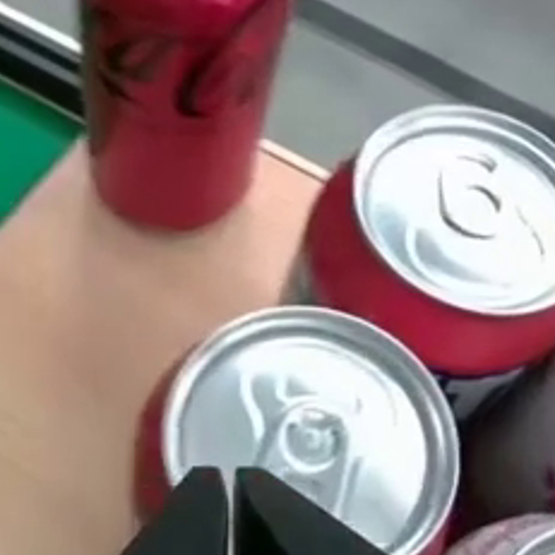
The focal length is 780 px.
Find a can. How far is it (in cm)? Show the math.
Location: (311, 448)
Endpoints: (177, 374), (457, 466)
Span in the image = √((457 − 177)² + (466 − 374)²) = 295 px
Physical span ≈ 5.3 cm
Depth = focal length × physical span / span in the image = 780 × 5.3 / 295 = 14.0 cm
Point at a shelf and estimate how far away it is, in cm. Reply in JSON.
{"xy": [34, 361], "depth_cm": 27.6}
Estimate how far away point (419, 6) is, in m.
1.624
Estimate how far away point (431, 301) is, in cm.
15.6
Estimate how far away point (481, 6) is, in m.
1.634
